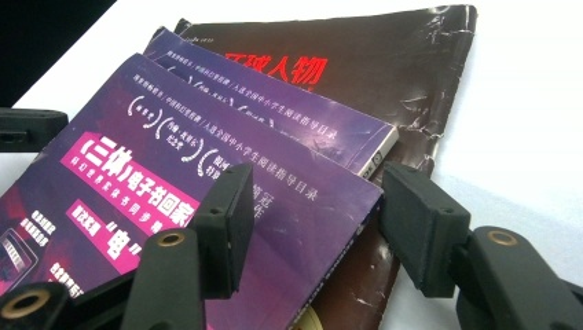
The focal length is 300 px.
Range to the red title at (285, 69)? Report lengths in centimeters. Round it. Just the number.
17
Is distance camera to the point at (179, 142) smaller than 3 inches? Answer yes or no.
No
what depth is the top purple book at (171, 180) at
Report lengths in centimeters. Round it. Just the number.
13
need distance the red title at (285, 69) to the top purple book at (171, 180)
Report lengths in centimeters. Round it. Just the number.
9
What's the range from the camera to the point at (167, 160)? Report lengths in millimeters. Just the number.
140
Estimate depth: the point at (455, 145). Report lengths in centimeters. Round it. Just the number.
12
